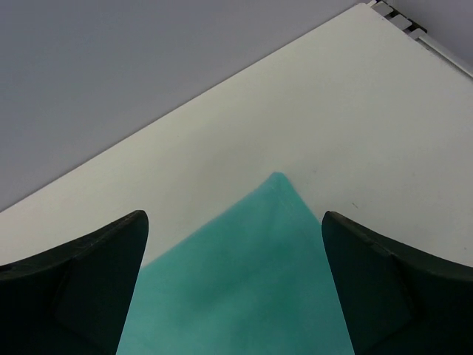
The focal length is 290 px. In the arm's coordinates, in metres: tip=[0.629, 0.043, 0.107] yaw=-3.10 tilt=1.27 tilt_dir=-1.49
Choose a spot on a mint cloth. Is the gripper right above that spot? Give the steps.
Mint cloth: pixel (245, 286)
Where the gripper would land: (243, 245)
Offset right in the image: about 0.002 m
Offset up in the image: about -0.031 m
Image right, in the arm's axes = (cos(yaw), sin(yaw)) = (cos(-3.10), sin(-3.10)) = (-0.999, -0.042)
Image up, in the arm's axes = (-sin(yaw), cos(yaw)) = (0.042, -0.999)
Move = offset right * image right + offset up * image up = 0.002 * (-0.999, -0.042) + (-0.031) * (0.042, -0.999) = (-0.003, 0.031) m
Goal = tip + move = (0.629, 0.043) + (-0.003, 0.031) = (0.626, 0.074) m
Length of the move = sqrt((-0.003)^2 + 0.031^2) = 0.031 m
Lined up (within 0.02 m)? 0.031 >= 0.02, so no
